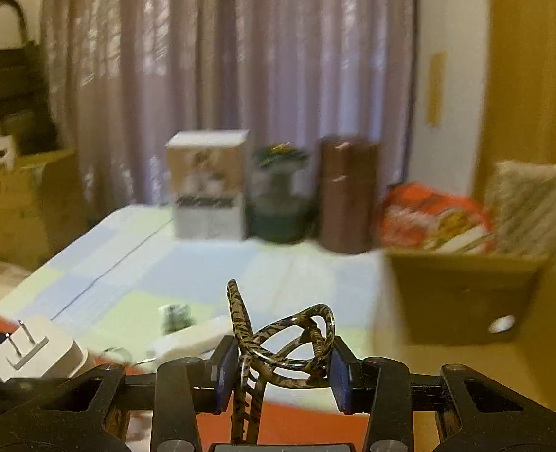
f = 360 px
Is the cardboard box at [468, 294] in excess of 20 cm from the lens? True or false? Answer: true
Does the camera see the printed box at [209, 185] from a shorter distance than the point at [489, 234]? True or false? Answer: false
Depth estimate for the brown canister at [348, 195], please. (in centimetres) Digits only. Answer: 59.9
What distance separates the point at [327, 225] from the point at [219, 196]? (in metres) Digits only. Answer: 0.195
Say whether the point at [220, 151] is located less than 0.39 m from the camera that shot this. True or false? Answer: false
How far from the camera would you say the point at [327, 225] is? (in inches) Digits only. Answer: 24.9
